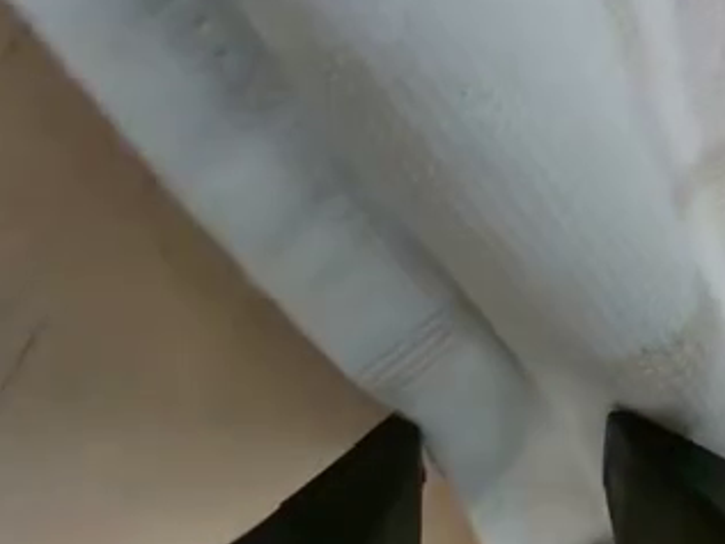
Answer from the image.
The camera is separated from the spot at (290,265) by 9.5cm.
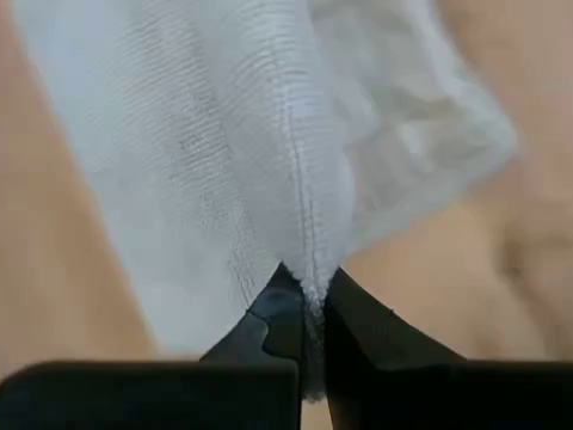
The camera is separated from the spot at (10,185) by 18.6cm.
